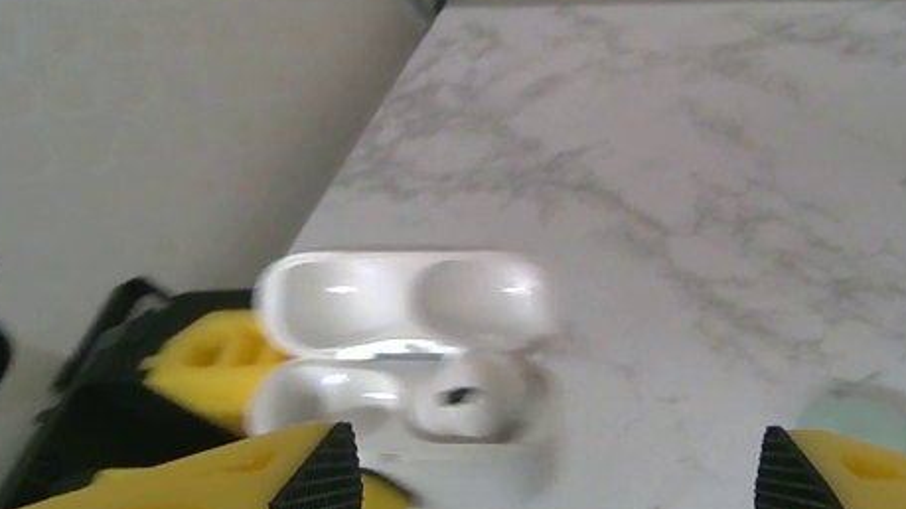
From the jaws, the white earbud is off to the left as seen in the photo.
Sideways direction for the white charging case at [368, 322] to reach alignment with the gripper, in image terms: right.
